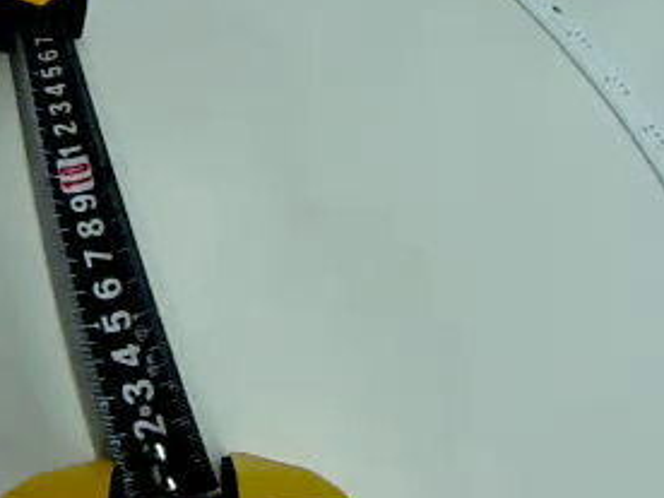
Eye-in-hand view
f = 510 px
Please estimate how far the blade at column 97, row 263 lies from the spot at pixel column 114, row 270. 0.5 cm
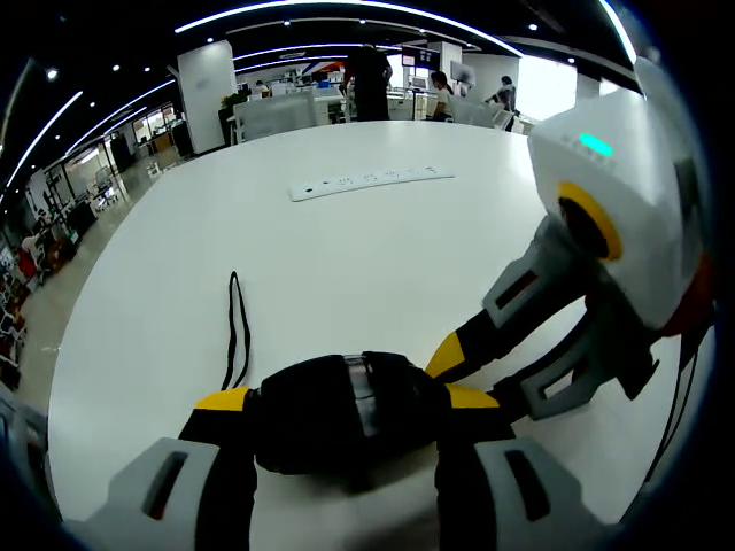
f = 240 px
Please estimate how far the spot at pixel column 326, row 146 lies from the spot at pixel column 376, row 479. 63.9 cm
